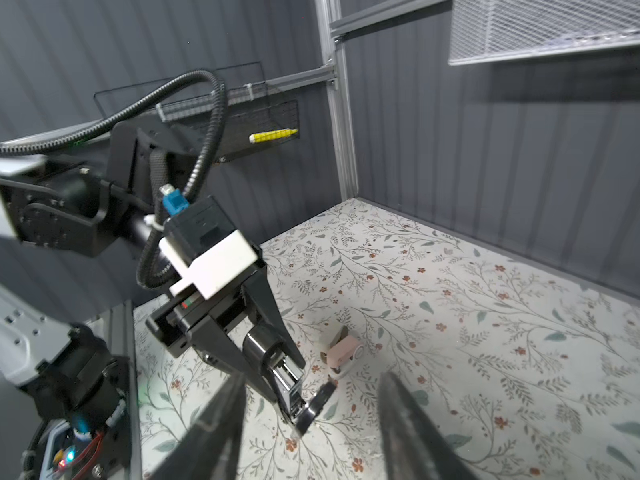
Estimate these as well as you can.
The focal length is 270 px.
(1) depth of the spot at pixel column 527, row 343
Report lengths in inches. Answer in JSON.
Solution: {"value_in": 16.2}
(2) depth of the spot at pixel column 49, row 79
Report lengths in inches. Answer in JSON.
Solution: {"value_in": 18.8}
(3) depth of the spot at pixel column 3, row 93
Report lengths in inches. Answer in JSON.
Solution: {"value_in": 17.7}
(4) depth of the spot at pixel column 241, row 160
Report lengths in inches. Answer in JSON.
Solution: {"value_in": 28.9}
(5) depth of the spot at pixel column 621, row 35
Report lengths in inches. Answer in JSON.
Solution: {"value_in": 11.1}
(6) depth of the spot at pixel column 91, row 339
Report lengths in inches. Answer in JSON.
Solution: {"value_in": 15.6}
